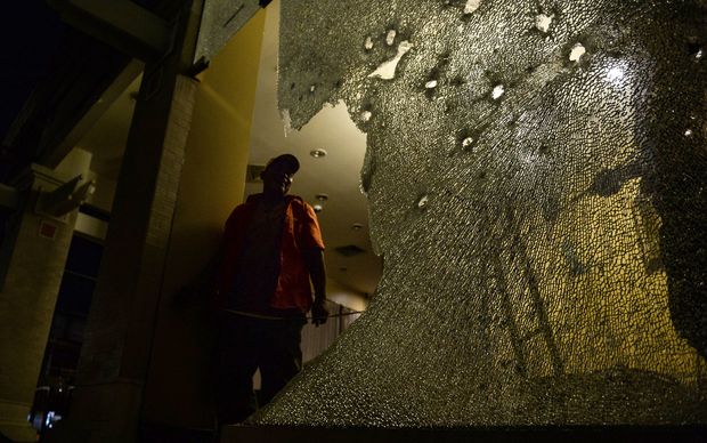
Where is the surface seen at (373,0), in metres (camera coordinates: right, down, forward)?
(0.07, -0.72, 1.60)

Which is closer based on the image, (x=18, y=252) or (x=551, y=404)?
(x=551, y=404)

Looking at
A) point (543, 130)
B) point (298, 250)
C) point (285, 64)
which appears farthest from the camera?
point (298, 250)

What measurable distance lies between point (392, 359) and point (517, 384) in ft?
0.91

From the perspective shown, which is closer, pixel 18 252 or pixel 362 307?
pixel 18 252

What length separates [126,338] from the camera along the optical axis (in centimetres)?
237

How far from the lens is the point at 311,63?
1761mm

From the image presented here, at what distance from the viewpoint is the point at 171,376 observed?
2.42 metres

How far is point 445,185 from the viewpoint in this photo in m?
1.13

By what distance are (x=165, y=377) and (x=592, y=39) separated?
7.54 feet

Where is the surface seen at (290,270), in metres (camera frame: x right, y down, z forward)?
(-0.31, 0.24, 2.41)

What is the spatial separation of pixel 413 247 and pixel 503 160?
0.91 feet

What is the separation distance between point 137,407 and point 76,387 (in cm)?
72

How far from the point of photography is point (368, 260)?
9.15 meters

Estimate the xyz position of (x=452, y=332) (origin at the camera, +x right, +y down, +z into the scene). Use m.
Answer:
(0.20, 0.23, 0.99)

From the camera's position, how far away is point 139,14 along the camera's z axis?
349 centimetres

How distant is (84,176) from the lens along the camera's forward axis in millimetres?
6219

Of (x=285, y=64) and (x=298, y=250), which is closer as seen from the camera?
(x=285, y=64)

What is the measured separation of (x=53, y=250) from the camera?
5.98m

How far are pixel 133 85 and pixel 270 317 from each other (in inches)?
133

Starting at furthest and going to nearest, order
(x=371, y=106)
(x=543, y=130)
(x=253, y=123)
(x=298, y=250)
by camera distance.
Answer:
(x=253, y=123) → (x=298, y=250) → (x=371, y=106) → (x=543, y=130)

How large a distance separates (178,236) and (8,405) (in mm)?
3947

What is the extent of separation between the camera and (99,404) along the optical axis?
7.89 ft
